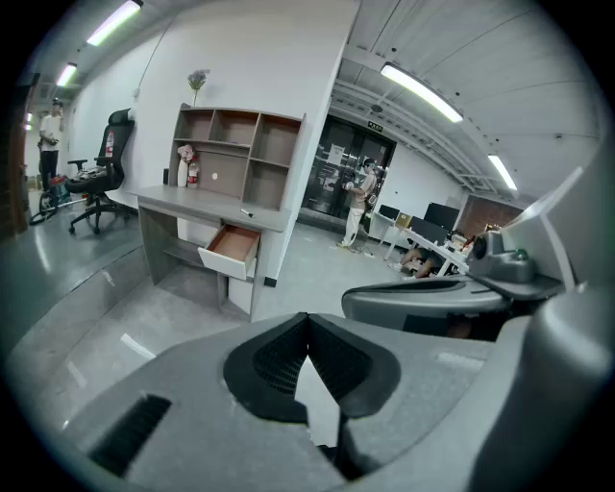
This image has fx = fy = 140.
Input: Camera distance of the desk at (207,205)? Report lengths in m. Answer in a sentence.
Output: The depth is 0.63 metres.
Input: Which is closest to the camera between the surface at (366,293) and the surface at (229,148)? Tell me briefly.
Output: The surface at (366,293), it seems.
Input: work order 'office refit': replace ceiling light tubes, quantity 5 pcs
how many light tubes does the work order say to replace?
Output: the work order says to replace 5 pcs.
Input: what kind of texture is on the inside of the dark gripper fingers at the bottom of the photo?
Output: the inside of the fingers has a ribbed texture.
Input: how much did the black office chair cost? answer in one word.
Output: unknown
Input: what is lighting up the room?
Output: the room is lit by bright, long tube lights on the ceiling.
